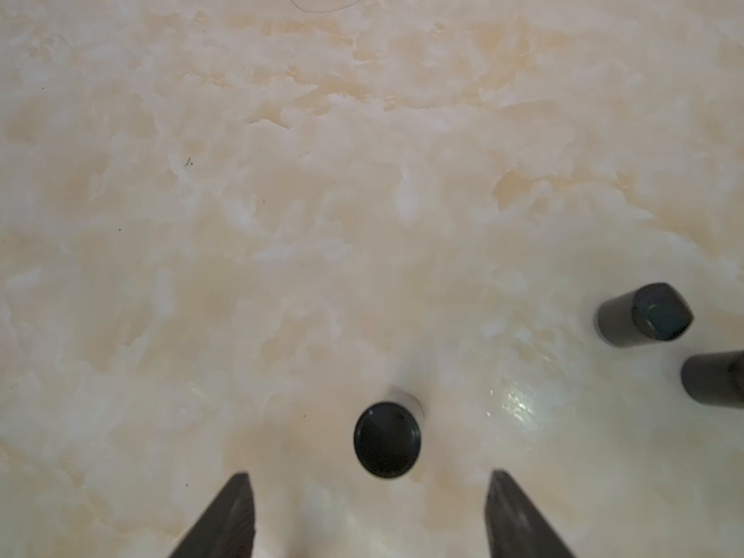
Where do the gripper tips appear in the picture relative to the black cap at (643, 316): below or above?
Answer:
below
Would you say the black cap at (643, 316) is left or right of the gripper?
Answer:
right
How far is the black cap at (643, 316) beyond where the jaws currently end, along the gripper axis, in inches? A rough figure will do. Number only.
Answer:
3
